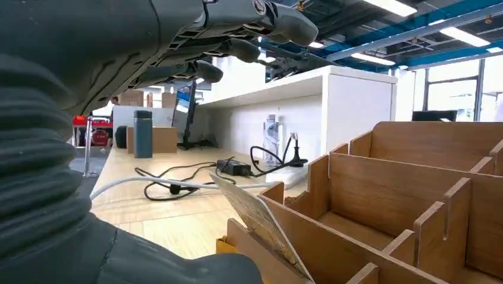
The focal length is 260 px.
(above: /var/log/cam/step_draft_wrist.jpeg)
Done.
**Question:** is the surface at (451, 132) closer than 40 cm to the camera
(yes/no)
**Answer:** yes

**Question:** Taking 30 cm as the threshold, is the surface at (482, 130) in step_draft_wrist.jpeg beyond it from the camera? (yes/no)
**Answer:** no

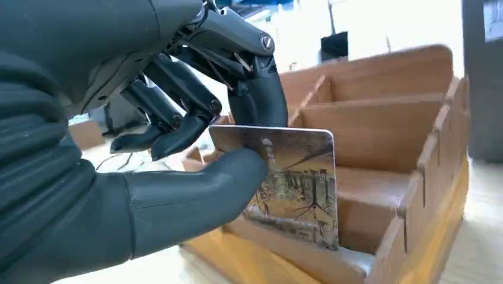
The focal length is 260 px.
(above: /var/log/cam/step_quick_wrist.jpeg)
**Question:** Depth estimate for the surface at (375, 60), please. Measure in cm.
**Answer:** Approximately 22.7 cm.

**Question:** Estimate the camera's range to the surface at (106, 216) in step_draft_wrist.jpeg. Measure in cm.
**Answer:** Depth: 37.0 cm.

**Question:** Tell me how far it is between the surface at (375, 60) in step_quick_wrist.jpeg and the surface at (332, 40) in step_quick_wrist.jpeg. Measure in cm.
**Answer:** ~291.1 cm

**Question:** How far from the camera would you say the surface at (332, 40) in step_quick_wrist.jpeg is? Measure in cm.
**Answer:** Approximately 282.0 cm.

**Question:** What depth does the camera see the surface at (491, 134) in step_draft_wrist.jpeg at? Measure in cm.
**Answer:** Estimated at 18.2 cm.

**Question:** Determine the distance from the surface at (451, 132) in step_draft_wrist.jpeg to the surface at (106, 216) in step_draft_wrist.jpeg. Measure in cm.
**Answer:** ~41.8 cm

